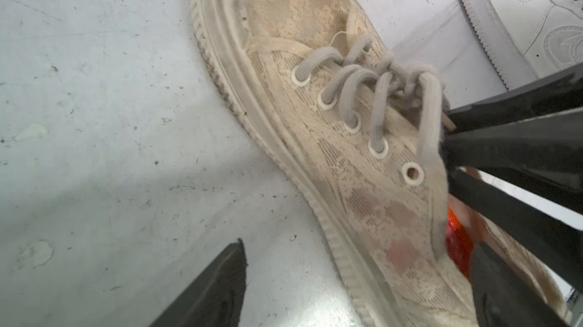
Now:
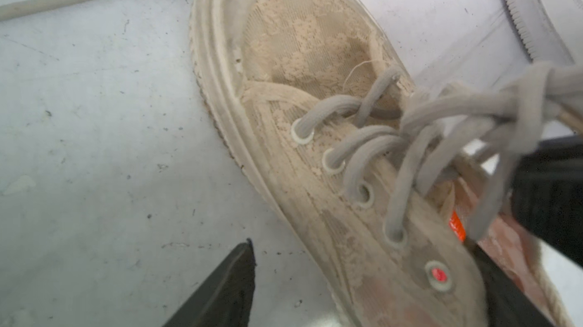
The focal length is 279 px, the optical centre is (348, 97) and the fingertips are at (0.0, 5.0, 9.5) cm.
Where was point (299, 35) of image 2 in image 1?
[292, 4]
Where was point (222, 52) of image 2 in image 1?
[229, 12]
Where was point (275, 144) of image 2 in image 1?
[278, 87]
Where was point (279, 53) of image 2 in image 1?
[276, 18]
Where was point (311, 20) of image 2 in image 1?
out of view
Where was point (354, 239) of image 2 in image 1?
[345, 160]
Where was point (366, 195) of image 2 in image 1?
[355, 122]
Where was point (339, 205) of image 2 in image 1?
[332, 133]
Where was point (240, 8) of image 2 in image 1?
out of view
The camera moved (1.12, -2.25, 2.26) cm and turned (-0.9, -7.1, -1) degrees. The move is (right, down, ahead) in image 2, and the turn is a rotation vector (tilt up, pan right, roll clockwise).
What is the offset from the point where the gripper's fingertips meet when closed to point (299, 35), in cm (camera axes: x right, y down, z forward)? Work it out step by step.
Match in image 1: (292, 4)
Lens distortion: small, but non-square pixels can throw off triangulation
Estimated depth ≈ 12.9 cm
Right of the camera ≈ -2.2 cm
Down from the camera ≈ -2.7 cm
Offset = (right, down, depth) − fingertips = (-2.2, -2.7, 12.9) − (0.0, 5.0, 9.5) = (-2.2, -7.7, 3.4) cm
Between the fingers? no
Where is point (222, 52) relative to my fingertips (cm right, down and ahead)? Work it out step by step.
Match in image 1: (229, 12)
Lens distortion: small
With the camera's turn undone = (229, 12) rotated by (0.9, 7.1, 1) degrees = (269, 9)
Disparity in x = 269 − 222 = 47 px
Pixels from centre = 269 − 348 = -79 px
Depth = (focal length × move right − pixels from centre × move ahead) ÷ disparity = (279 × 1.12 − (-79) × 2.26) ÷ 47 = (312.48 − (-178.54)) ÷ 47 = 491.02 ÷ 47 = 10.4 cm
Right of the camera ≈ -4.7 cm
Down from the camera ≈ -1.5 cm
Offset = (right, down, depth) − fingertips = (-4.7, -1.5, 10.4) − (0.0, 5.0, 9.5) = (-4.7, -6.5, 0.9) cm
Between the fingers? no
